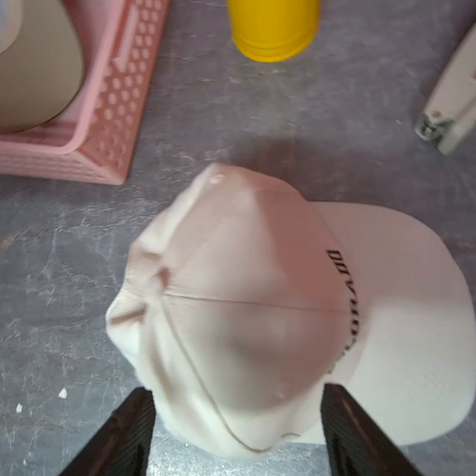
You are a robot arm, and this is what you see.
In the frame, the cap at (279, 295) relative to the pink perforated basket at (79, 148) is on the right.
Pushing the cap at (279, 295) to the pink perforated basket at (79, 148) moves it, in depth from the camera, farther
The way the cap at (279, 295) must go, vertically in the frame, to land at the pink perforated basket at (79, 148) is up.
